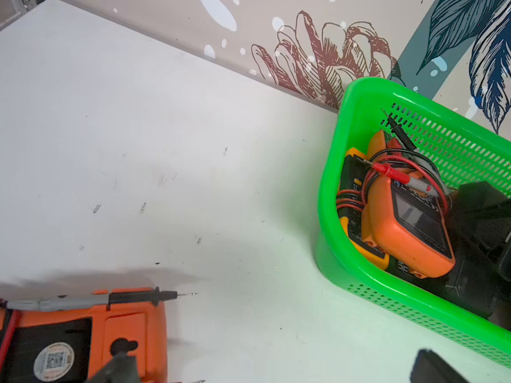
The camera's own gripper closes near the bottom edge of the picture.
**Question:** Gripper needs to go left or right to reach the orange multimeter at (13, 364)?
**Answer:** Looks like left.

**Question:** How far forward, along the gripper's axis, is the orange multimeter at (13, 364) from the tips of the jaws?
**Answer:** It's 0.049 m.

